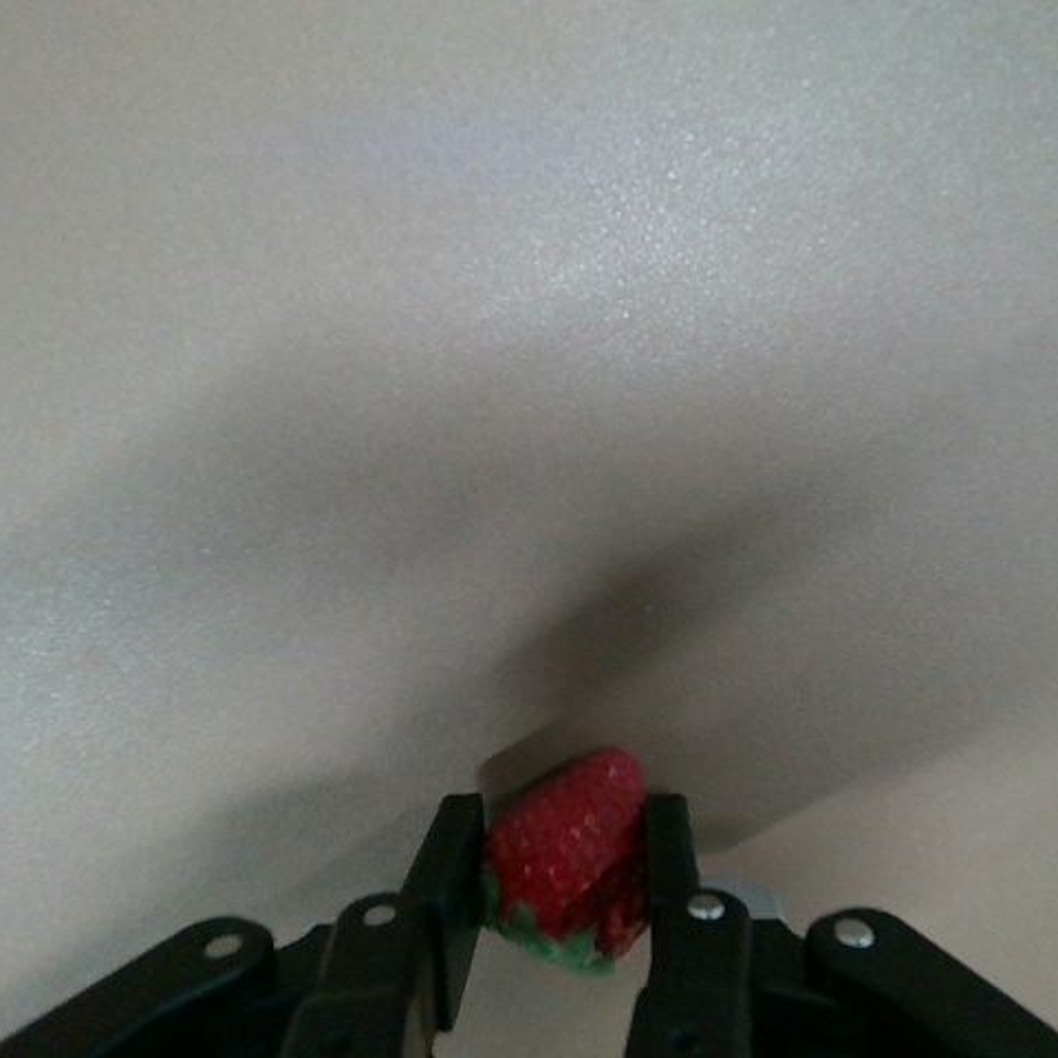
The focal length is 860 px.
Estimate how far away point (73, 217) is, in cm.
13.8
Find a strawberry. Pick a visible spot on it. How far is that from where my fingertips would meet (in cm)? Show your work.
Where the fingertips would meet: pixel (564, 843), depth ≈ 16.4 cm
Strawberry: pixel (563, 854), depth ≈ 13.8 cm
Forward = object depth − fingertip depth = 13.8 − 16.4 = -2.6 cm
Right of the fingertips ≈ 0.2 cm
Down from the fingertips ≈ -0.8 cm
Total distance = √(forward² + right² + down²) = √((-2.6)² + 0.2² + (-0.8)²) = 2.7 cm
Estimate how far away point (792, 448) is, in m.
0.148
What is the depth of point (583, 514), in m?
0.149
